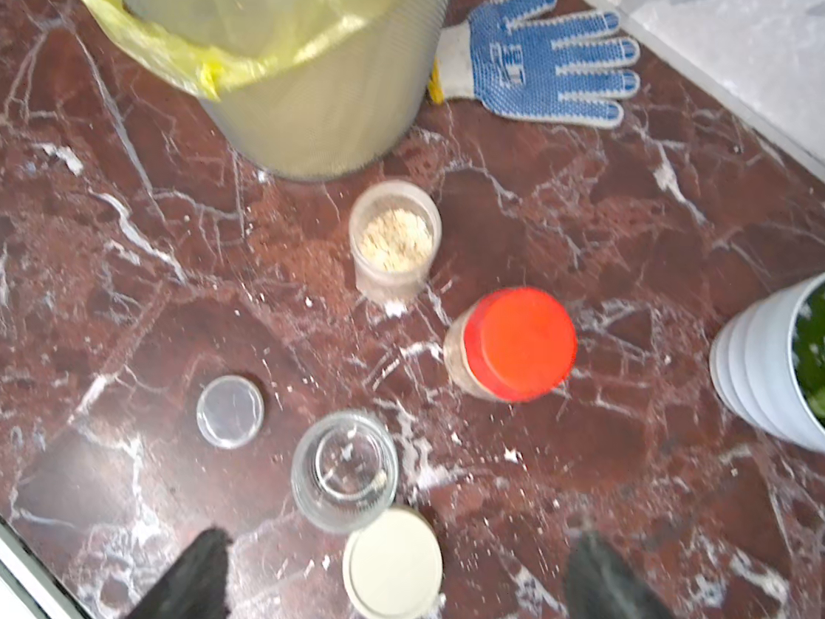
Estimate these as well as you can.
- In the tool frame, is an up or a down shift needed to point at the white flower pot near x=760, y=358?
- Down.
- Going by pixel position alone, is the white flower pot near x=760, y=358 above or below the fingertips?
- Above.
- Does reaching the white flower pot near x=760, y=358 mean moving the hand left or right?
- Right.
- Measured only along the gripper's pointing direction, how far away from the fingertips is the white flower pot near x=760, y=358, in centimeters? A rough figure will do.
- 24 centimetres.
